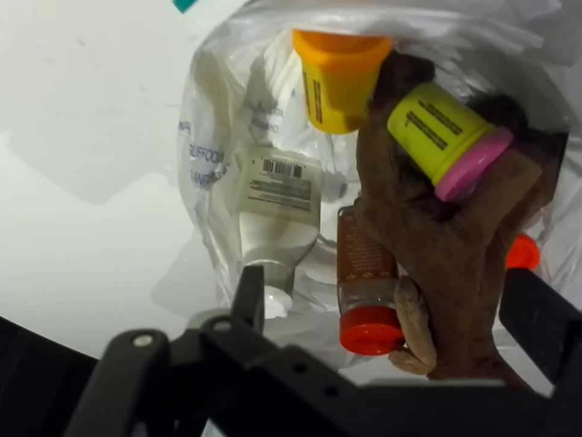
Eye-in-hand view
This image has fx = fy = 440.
Taking depth into account, the surface at (50, 227) and the surface at (372, 18) are thirty-four centimetres apart.
Between the surface at (50, 227) and the surface at (466, 180), the more distant from the lens is the surface at (50, 227).
The distance between the camera and the surface at (183, 190) comes out to twenty-four centimetres.
Looking at the surface at (237, 164) and the surface at (130, 257), the camera sits closer to the surface at (237, 164).
Measured from the camera, the surface at (372, 18) is twenty centimetres away.
